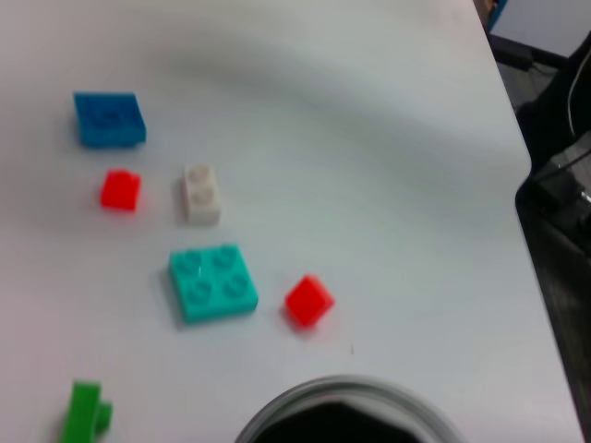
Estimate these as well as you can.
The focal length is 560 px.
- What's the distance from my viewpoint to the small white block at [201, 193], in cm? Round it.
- Approximately 27 centimeters.
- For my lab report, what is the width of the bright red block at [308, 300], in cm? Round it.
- Approximately 2 centimeters.
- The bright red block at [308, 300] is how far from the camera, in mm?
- Approximately 243 millimeters.
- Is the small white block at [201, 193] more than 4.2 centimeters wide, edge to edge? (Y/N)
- N.
